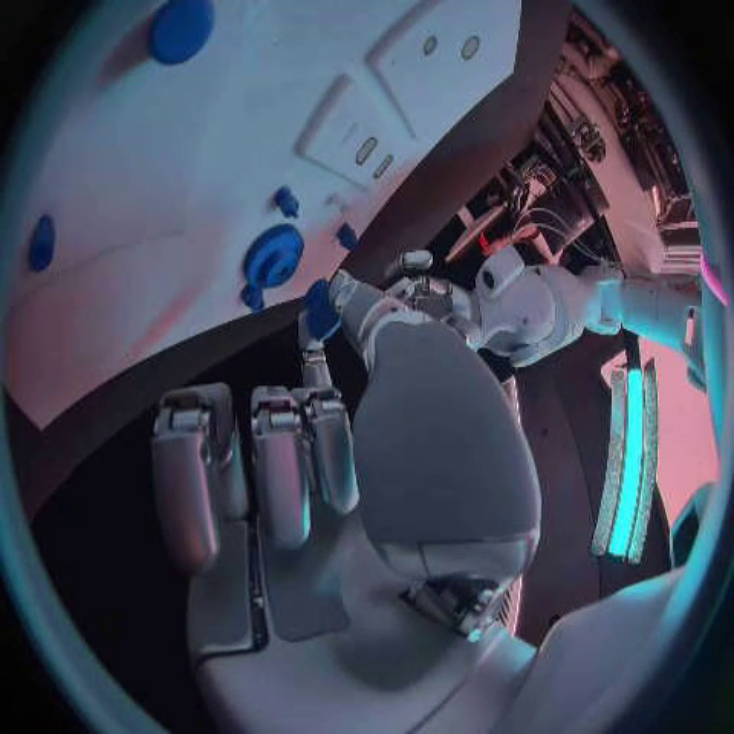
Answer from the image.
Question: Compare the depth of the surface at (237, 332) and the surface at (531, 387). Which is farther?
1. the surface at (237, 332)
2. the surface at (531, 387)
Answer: 2

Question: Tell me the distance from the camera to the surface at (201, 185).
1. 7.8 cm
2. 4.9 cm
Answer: 1

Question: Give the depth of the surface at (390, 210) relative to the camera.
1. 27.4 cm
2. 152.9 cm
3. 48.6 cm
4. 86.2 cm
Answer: 1

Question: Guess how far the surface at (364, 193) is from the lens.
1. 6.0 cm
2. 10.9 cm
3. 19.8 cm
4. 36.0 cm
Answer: 3

